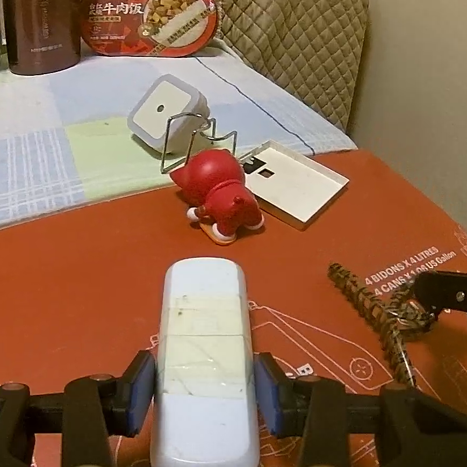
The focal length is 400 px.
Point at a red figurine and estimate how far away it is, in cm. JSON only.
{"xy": [209, 182], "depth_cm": 27.4}
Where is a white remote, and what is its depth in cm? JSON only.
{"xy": [206, 428], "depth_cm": 13.2}
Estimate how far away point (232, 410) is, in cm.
13.6
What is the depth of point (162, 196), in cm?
30.9
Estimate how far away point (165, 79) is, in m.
0.344
